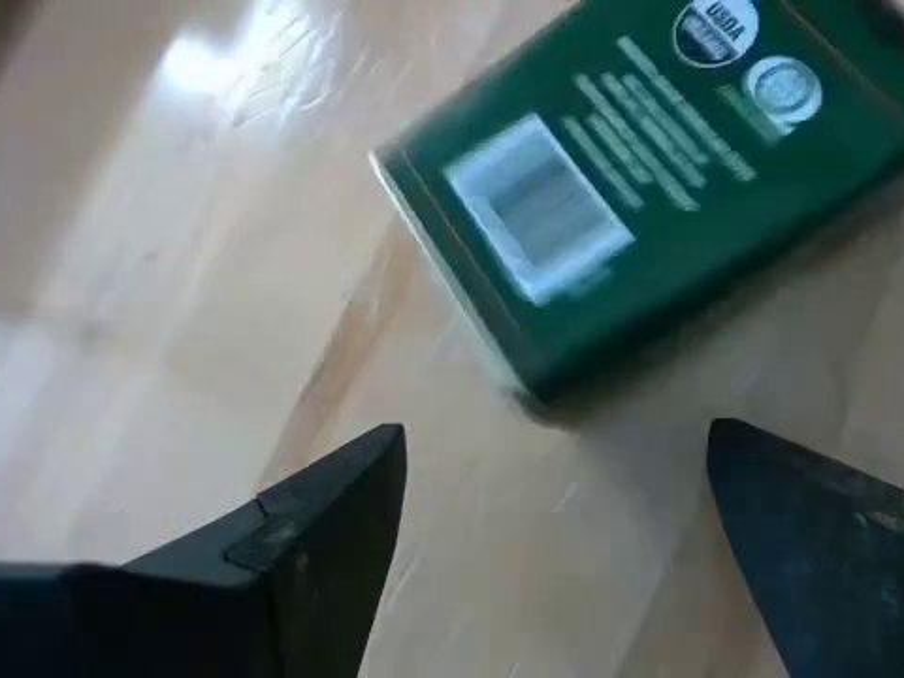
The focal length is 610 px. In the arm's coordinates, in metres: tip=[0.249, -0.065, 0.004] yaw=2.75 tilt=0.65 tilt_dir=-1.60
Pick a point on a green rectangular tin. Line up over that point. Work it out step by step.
Green rectangular tin: at (684, 130)
Where the gripper would land: (566, 457)
Offset right in the image ≈ 0.026 m
Offset up in the image ≈ 0.047 m
Image right, in the arm's axes = (cos(yaw), sin(yaw)) = (cos(2.75), sin(2.75)) = (-0.924, 0.382)
Image up, in the arm's axes = (-sin(yaw), cos(yaw)) = (-0.382, -0.924)
Move = offset right · image right + offset up · image up = 0.026 · (-0.924, 0.382) + 0.047 · (-0.382, -0.924) = (-0.042, -0.033) m
Target = tip + move = (0.249, -0.065) + (-0.042, -0.033) = (0.207, -0.098) m
Length of the move = √((-0.042)² + (-0.033)²) = 0.053 m
Lined up already (within 0.02 m)? 0.053 ≥ 0.02, so no
